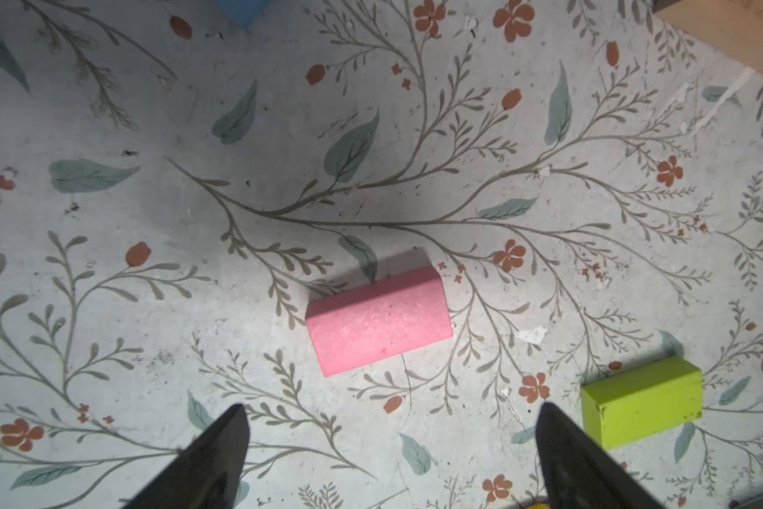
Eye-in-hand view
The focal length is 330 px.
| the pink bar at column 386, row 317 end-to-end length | 2.3 in |
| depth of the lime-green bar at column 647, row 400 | 6.8 in |
